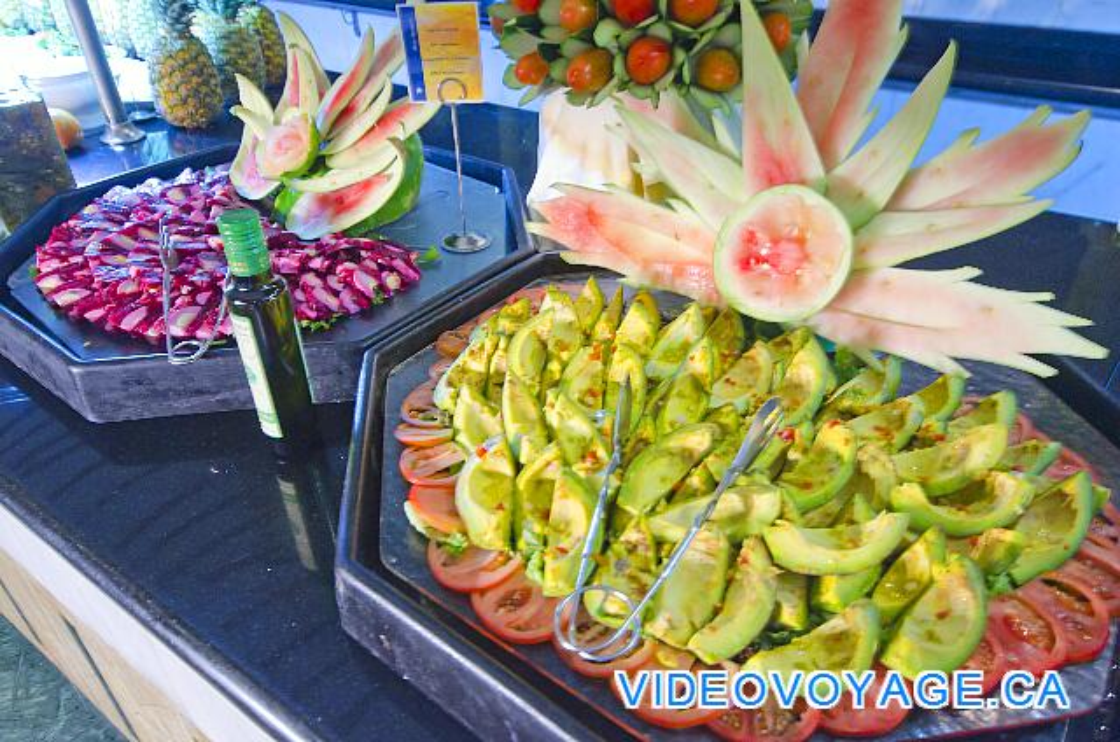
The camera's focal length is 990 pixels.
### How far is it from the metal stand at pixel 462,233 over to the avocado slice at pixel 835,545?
Around 74.6 centimetres.

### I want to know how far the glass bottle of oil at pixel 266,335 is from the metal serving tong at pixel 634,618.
Around 38.9 centimetres.

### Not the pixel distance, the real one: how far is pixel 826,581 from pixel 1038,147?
Around 39.5 centimetres.

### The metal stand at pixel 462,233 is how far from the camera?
Around 127.4 centimetres.

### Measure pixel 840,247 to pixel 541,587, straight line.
Around 36.7 centimetres.

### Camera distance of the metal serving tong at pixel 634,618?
Around 64.7 centimetres.

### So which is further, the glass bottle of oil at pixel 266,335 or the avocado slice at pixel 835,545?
The glass bottle of oil.

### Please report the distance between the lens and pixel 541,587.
Around 69.8 centimetres.

